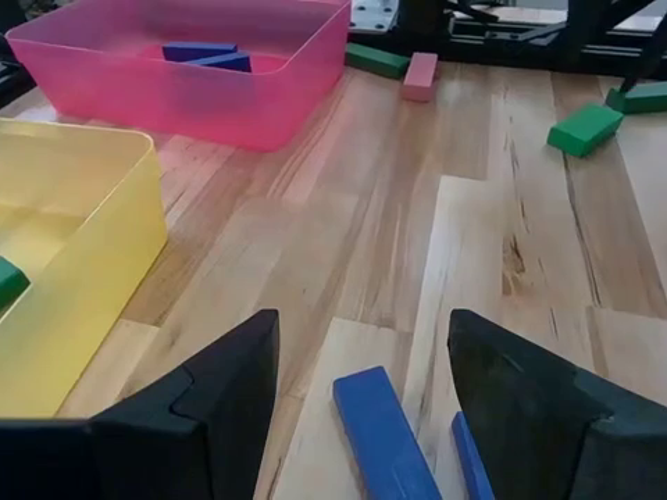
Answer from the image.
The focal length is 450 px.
Using the pink block located at (418, 88) as the anchor, say whether the yellow tray located at (54, 182) is right or left of it in the image.
left
the spot where the blue block located at (398, 477) is: what camera-relative move (left/right, up/down, forward/back) gets the pink block located at (418, 88) there? Give it in millimeters.
left 54mm, then down 234mm, then back 230mm
Assuming the yellow tray located at (54, 182) stays put, should the pink block located at (418, 88) be carried down or up in the picture to reach it?
down
Toward the blue block located at (398, 477): does the yellow tray located at (54, 182) go closer to the camera or farther from the camera?
closer
